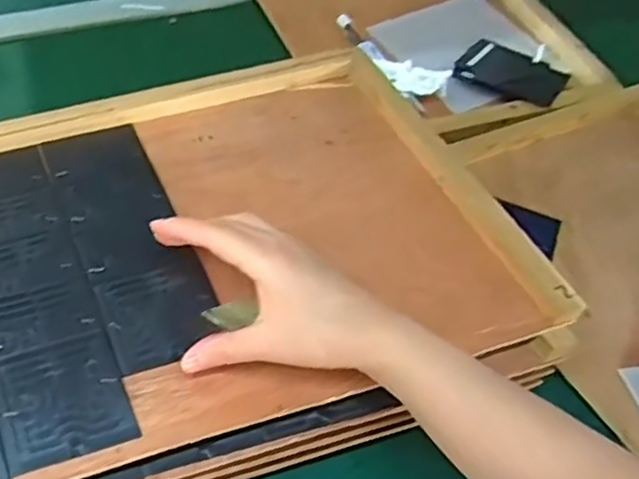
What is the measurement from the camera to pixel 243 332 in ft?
1.28

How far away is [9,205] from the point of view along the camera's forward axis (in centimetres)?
46.1

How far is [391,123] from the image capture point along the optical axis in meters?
0.59

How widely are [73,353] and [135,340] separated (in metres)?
0.04

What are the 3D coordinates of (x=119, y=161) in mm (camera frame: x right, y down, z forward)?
(-159, -63, 518)

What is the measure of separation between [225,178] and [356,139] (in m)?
0.12

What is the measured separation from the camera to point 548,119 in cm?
76.8

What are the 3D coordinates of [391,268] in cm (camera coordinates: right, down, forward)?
(4.5, 2.2, 49.3)

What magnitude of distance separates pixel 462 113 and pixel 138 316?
0.47 metres

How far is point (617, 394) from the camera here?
0.56 m

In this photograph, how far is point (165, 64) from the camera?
74.28 inches

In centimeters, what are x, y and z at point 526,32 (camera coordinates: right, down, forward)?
(21.5, -22.6, 86.9)

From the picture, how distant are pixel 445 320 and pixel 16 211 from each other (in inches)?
12.41

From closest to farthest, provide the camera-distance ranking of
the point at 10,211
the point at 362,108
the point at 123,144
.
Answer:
the point at 10,211
the point at 123,144
the point at 362,108

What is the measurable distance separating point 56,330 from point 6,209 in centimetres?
11.8

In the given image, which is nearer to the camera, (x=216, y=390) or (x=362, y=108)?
(x=216, y=390)

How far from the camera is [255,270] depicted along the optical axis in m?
0.39

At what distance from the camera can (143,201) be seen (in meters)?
0.49

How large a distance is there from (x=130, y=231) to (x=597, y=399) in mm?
370

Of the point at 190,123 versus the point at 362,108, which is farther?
the point at 362,108

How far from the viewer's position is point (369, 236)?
0.50m

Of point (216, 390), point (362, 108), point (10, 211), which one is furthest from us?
point (362, 108)
